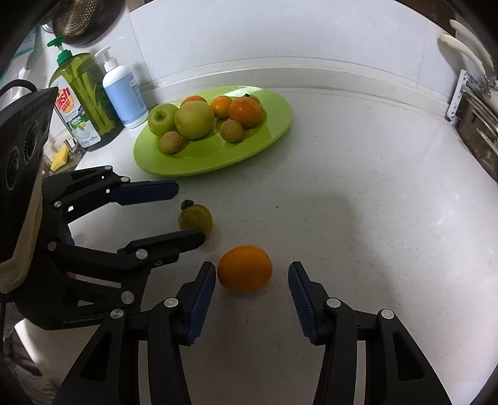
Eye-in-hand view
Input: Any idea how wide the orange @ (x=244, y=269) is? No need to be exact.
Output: Maybe 3 centimetres.
